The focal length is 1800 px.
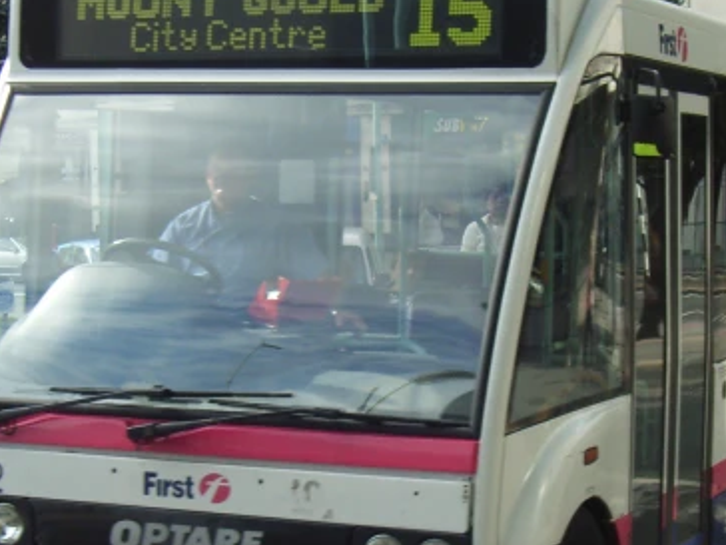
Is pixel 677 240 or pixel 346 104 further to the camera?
pixel 677 240

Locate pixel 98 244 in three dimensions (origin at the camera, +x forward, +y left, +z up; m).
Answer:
(5.99, 0.88, 0.09)

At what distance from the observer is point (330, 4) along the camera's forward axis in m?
5.95

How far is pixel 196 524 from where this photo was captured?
5.53 metres

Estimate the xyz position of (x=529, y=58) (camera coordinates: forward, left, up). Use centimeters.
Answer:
(570, -53, 67)

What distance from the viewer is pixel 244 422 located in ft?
17.9

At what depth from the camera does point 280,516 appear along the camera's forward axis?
5.43 metres

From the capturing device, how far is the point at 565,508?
18.3 feet

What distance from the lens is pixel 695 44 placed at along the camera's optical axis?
714 centimetres

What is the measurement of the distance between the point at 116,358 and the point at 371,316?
2.80 ft

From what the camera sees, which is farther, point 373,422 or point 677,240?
point 677,240

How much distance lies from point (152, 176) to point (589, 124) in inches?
56.9

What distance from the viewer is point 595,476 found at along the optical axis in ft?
19.4

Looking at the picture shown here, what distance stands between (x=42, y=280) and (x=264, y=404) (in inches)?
38.9

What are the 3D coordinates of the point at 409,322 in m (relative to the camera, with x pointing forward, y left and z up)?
(5.53, -0.14, -0.15)

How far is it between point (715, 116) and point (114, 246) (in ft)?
9.22

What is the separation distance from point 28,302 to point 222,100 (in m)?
0.93

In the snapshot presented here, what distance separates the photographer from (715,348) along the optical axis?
24.2 feet

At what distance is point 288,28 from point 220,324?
1020 millimetres

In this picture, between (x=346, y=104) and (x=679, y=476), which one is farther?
(x=679, y=476)

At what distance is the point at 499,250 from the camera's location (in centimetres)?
547
